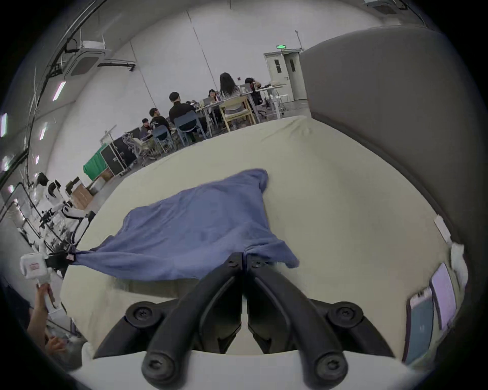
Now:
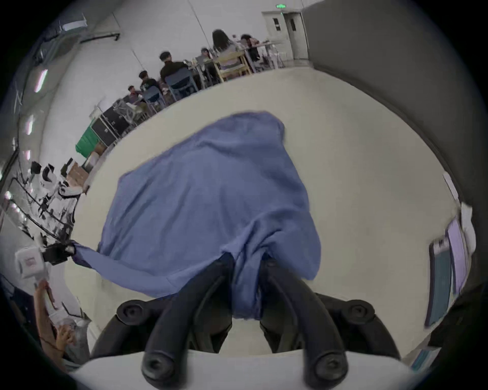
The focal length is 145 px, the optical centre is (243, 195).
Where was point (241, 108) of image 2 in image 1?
[241, 167]
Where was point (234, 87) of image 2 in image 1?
[237, 137]
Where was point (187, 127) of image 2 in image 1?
[191, 182]
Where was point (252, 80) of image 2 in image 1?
[254, 130]
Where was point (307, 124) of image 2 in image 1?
[299, 188]
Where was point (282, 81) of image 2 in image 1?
[280, 134]
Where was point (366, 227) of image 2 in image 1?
[344, 290]
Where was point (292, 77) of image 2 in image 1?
[290, 129]
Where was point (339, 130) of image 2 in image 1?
[330, 193]
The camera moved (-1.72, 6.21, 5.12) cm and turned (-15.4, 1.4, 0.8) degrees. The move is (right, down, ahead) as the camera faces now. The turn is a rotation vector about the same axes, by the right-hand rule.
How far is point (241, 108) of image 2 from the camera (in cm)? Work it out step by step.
Match in image 1: (241, 167)
Lens distortion: too large to triangulate
Depth by eye ≈ 48.6 cm
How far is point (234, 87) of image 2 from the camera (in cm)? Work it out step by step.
Match in image 1: (237, 137)
Lens distortion: too large to triangulate
Depth by eye ≈ 72.3 cm
